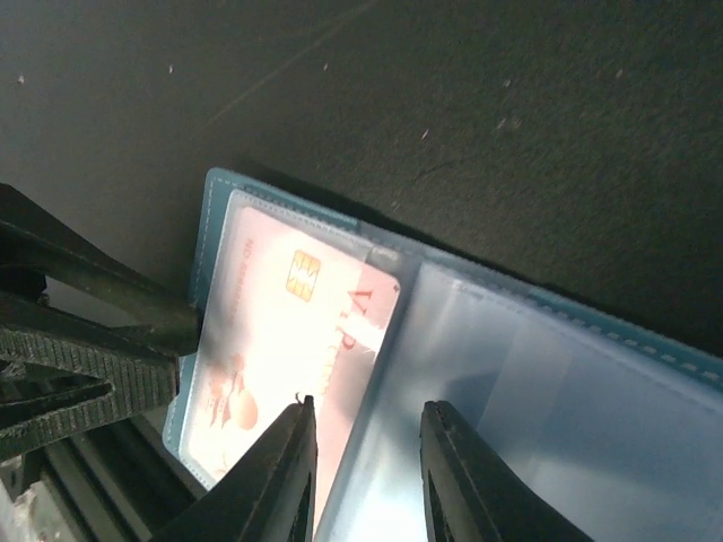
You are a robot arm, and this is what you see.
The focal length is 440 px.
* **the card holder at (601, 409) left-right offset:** right by 4.2 cm
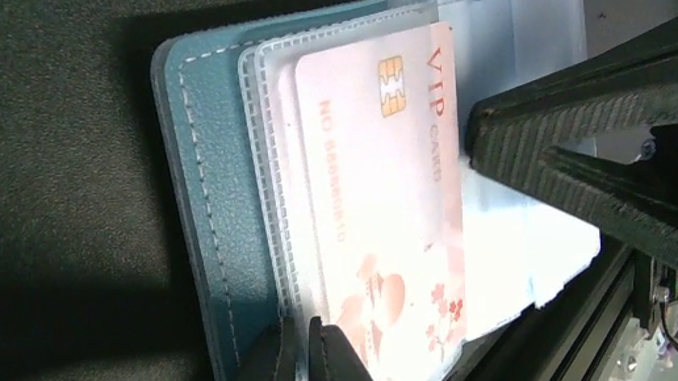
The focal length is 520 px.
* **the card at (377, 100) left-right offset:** right by 1.5 cm
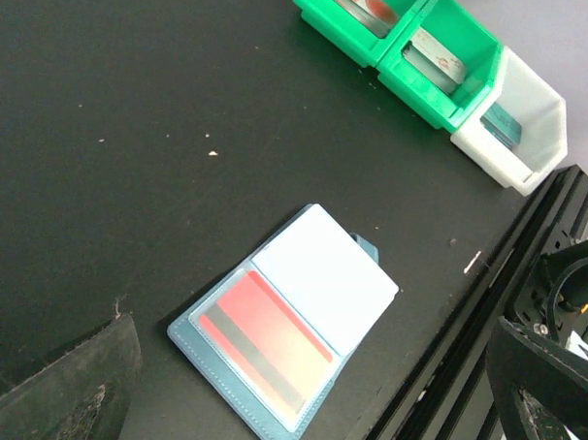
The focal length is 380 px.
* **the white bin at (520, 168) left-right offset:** right by 24.3 cm
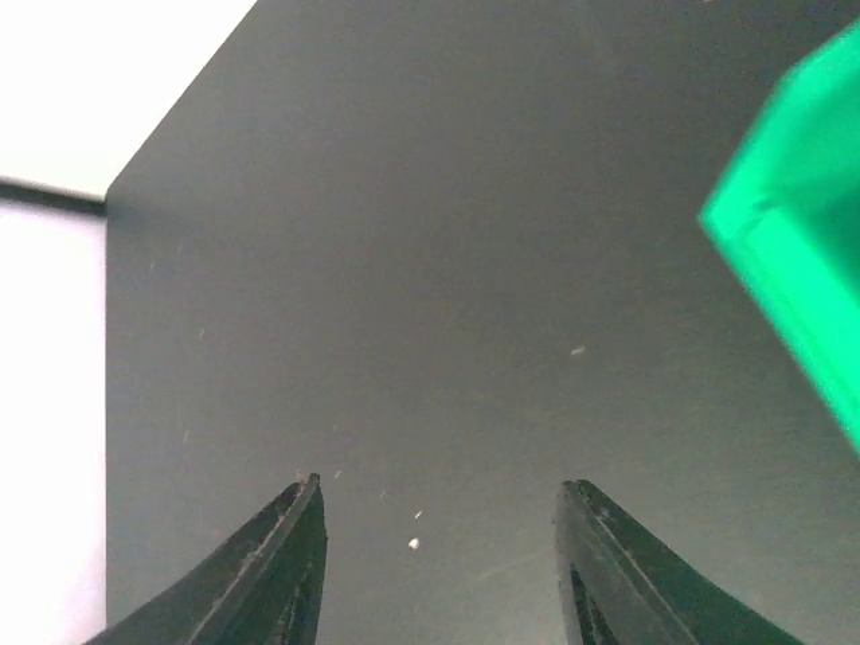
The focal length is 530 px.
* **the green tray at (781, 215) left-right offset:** right by 10.1 cm
